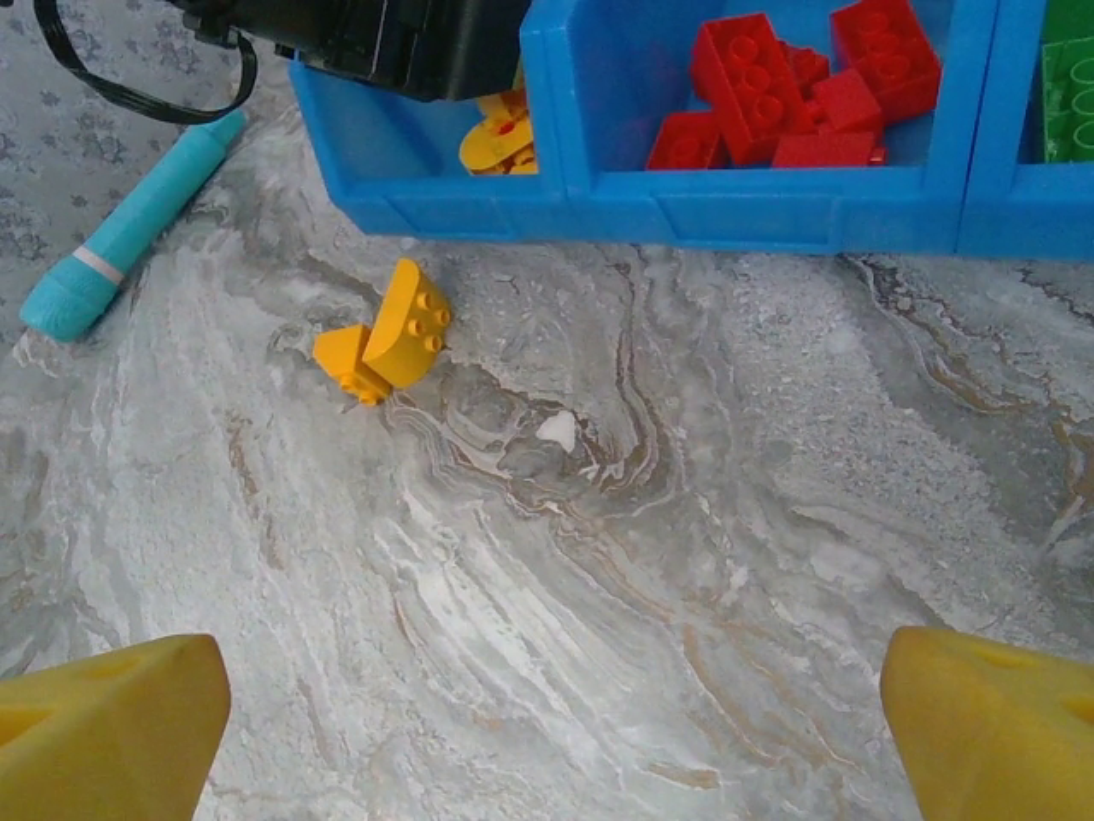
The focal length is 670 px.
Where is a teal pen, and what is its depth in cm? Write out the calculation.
Pixel: (70, 298)
Edges: (39, 330), (245, 119)
Apparent size = √((245 - 39)² + (330 - 119)²) = 295 px
Real size ≈ 23.4 cm
Distance from the camera = focal length · real size / apparent size = 670 · 23.4 / 295 = 53.1 cm
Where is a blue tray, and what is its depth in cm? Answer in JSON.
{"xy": [1028, 206], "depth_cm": 21.7}
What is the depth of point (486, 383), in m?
0.341
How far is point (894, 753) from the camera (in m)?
0.209
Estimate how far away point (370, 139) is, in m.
0.375
